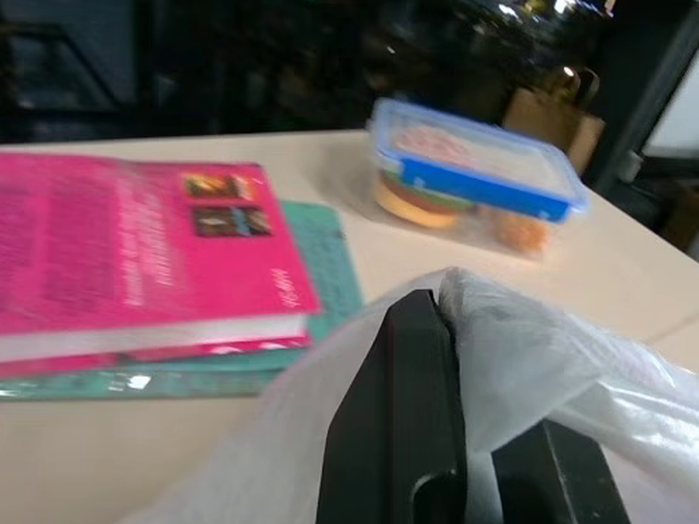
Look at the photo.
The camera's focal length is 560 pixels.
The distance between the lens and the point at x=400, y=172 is 17.8 inches.
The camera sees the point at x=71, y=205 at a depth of 12.7 inches.
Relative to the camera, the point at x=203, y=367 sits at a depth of 11.5 inches.
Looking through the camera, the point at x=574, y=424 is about 2.6 inches away.
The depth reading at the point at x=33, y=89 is 38.0 inches.
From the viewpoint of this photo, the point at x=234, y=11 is 38.7 inches away.
